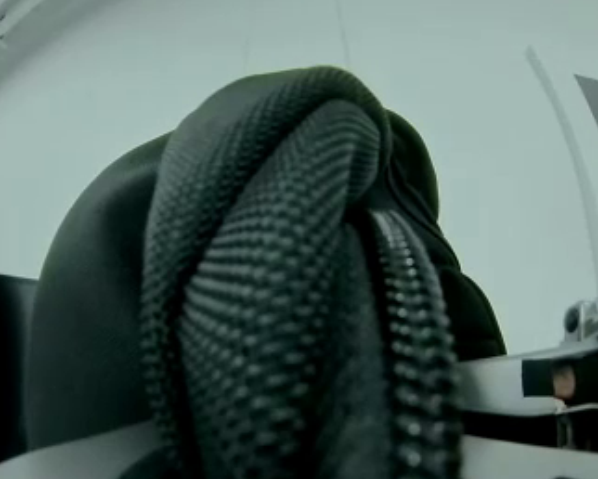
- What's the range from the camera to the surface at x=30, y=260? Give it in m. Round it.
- 0.70 metres.
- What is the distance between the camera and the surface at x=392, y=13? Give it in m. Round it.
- 0.69 metres.
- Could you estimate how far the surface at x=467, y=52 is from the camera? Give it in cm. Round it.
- 62 centimetres.
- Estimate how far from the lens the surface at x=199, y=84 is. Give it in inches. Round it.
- 29 inches.
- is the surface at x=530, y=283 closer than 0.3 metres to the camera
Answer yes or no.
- No.
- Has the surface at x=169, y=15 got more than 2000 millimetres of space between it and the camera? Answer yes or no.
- No.
